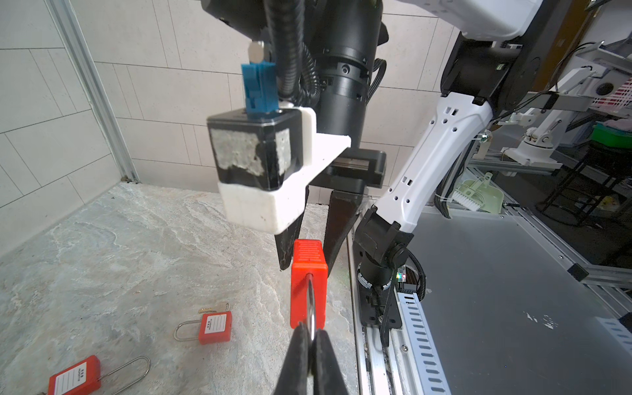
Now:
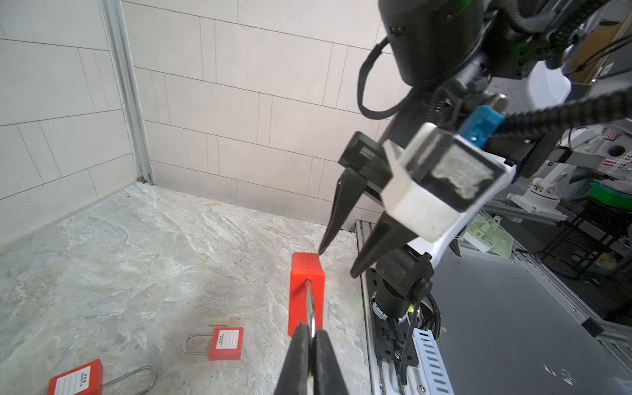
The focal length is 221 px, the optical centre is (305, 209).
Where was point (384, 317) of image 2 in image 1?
[369, 286]
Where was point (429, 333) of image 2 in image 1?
[414, 296]
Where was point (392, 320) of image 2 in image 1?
[376, 288]
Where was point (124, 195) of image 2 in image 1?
[109, 197]
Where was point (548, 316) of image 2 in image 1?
[535, 266]
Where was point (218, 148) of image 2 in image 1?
[196, 138]
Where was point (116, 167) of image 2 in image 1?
[96, 170]
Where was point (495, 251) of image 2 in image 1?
[485, 209]
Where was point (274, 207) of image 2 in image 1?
hidden
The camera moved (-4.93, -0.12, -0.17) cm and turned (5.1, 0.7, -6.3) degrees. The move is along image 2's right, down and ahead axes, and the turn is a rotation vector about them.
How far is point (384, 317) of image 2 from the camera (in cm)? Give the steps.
In image 1: (369, 286)
Lens distortion: small, but non-square pixels can throw off triangulation
Depth ≈ 42.4 cm
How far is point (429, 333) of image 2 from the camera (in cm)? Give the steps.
In image 1: (414, 296)
Lens distortion: small, but non-square pixels can throw off triangulation
Depth ≈ 42.7 cm
